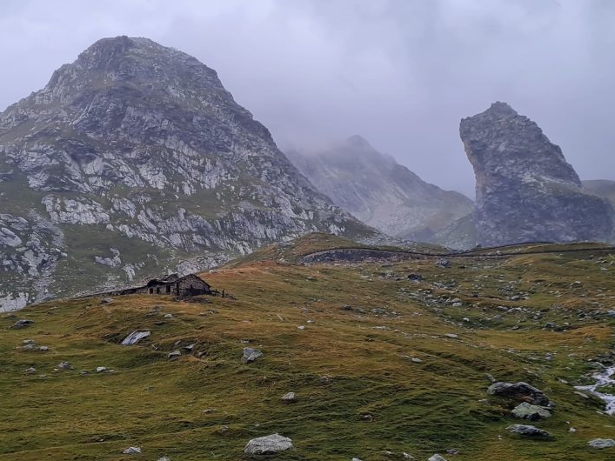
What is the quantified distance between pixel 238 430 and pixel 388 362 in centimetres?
1984

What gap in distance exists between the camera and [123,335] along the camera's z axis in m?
63.4

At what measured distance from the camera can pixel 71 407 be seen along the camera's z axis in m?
41.7

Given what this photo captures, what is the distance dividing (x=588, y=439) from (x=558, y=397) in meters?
10.0

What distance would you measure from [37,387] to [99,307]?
31.6 m

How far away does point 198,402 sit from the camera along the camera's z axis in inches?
1692

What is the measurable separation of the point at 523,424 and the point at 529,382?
37.2 ft

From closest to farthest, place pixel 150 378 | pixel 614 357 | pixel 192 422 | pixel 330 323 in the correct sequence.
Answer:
pixel 192 422
pixel 150 378
pixel 614 357
pixel 330 323

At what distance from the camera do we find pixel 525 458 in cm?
3247

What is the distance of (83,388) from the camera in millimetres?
46735

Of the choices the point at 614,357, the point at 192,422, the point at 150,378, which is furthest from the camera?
the point at 614,357

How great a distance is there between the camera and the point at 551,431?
37.3 meters

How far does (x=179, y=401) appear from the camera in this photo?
43296mm

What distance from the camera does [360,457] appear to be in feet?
108

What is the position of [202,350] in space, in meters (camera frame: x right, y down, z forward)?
(-11.40, 13.03, 55.63)

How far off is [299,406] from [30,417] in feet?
69.1

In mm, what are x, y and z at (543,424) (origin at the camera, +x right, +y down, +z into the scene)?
(17358, 14388, 38872)

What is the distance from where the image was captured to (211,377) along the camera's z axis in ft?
159

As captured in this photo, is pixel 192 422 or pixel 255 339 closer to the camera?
pixel 192 422

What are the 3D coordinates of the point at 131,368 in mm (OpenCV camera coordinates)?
(-18379, 14500, 53391)

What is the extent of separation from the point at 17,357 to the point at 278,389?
3037cm

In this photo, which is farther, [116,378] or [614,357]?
[614,357]

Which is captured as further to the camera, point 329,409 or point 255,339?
point 255,339
